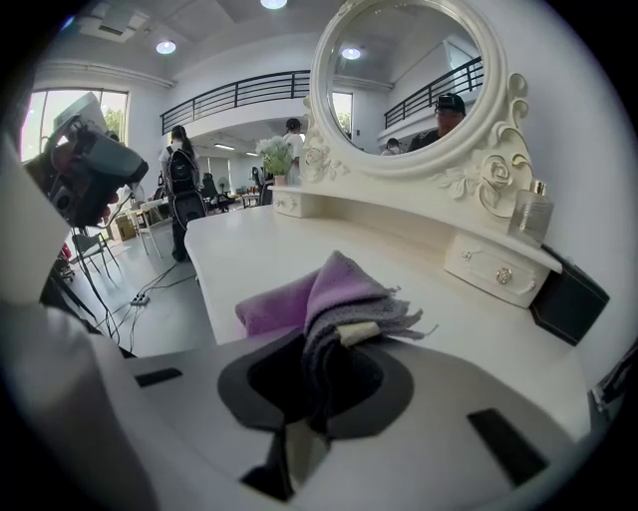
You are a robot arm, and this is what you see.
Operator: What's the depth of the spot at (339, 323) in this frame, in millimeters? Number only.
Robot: 78
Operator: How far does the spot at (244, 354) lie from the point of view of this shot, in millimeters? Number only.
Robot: 62
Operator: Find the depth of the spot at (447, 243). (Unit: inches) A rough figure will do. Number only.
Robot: 11
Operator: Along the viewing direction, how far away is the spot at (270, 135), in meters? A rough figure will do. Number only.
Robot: 3.53
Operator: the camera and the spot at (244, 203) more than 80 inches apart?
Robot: Yes.
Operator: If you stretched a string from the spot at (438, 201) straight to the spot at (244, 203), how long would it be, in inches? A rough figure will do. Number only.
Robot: 172
